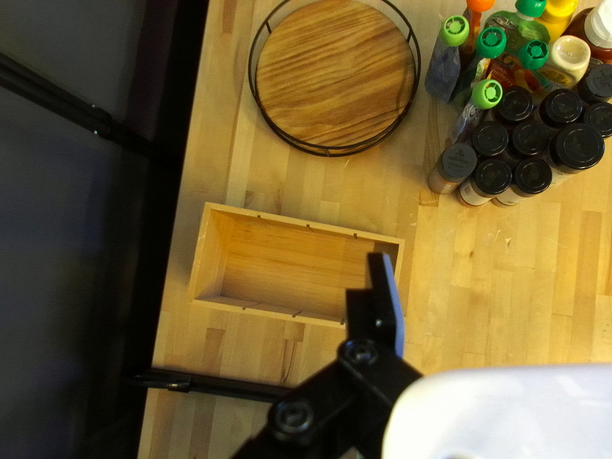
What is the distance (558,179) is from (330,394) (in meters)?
0.554

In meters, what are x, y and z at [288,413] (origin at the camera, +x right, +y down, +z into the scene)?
(-0.004, 0.039, 0.094)

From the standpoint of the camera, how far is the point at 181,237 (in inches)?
26.47

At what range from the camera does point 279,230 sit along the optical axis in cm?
64.3

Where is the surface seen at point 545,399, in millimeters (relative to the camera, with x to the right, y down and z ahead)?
(40, 28, 72)

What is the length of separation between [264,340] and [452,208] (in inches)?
12.90

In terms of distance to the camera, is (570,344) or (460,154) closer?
(460,154)

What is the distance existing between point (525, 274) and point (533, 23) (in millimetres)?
320

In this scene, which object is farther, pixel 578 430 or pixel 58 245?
pixel 58 245

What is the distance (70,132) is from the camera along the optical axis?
2.222 ft

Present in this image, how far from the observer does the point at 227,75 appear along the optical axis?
691 mm

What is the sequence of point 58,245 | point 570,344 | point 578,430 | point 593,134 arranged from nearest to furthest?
point 578,430, point 593,134, point 570,344, point 58,245

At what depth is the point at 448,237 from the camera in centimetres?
62.3

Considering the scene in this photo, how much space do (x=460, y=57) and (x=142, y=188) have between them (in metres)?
0.610

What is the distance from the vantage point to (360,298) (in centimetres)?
13.2

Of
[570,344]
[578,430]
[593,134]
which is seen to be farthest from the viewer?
[570,344]

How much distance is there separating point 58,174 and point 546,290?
70.6cm

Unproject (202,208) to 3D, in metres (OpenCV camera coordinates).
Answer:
(-0.153, -0.032, 0.674)

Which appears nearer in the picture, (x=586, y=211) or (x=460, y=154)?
(x=460, y=154)

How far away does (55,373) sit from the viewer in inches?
26.36

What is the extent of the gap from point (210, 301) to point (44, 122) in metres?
0.342

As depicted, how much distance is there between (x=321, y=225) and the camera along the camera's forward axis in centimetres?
56.5

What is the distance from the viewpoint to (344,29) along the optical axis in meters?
0.649
